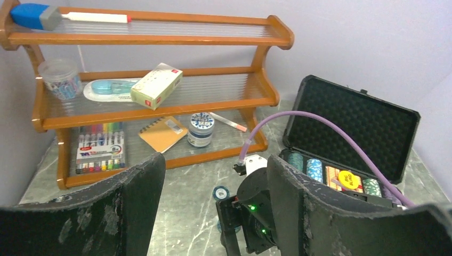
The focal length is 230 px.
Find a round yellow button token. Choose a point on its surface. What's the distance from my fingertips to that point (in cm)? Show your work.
Where the fingertips would meet: pixel (216, 156), depth ≈ 14.9 cm
Round yellow button token: pixel (347, 178), depth ≈ 55.8 cm
Forward = object depth - fingertip depth = 55.8 - 14.9 = 40.9 cm
Right of the fingertips ≈ 30.5 cm
Down from the fingertips ≈ 10.3 cm
Total distance = √(forward² + right² + down²) = √(40.9² + 30.5² + 10.3²) = 52.0 cm
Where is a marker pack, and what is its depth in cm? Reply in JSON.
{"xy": [101, 152], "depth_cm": 51.2}
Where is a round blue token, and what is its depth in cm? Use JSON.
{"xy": [218, 191], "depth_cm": 54.5}
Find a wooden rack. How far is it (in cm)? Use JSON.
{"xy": [57, 114], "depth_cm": 40.8}
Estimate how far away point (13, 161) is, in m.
0.428
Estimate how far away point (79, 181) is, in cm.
47.0
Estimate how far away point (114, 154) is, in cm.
51.6
